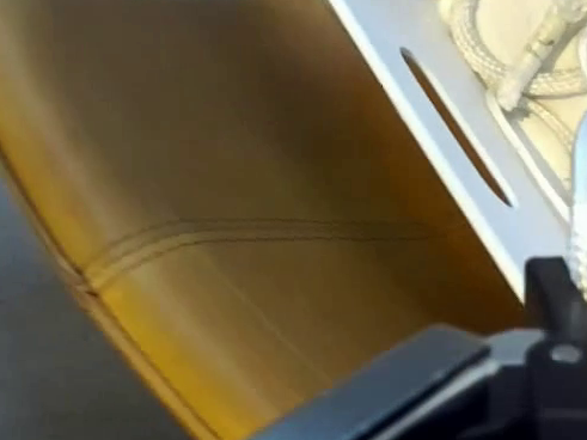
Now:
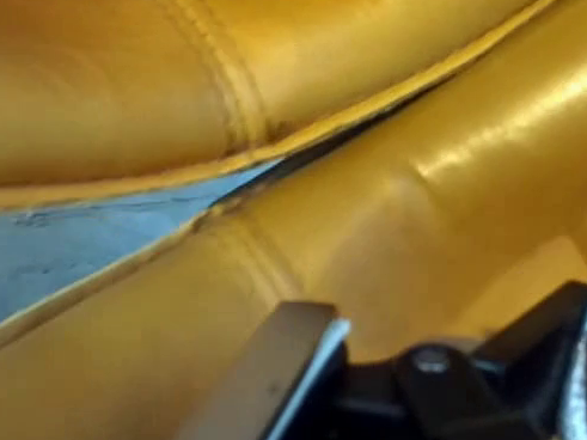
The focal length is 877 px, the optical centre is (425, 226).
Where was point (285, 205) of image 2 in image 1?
out of view
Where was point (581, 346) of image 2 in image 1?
on the gripper
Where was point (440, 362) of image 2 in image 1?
on the gripper
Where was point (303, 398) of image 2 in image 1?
on the gripper
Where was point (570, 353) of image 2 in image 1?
on the gripper
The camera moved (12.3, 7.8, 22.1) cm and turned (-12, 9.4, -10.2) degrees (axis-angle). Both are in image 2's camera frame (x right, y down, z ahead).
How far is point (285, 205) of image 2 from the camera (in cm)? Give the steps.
Same point in image 1: out of view, so can't triangulate
Estimated depth: about 25.5 cm
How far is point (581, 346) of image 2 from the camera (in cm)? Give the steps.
Same point in image 1: it moves with the camera, so can't triangulate
Estimated depth: about 12.8 cm
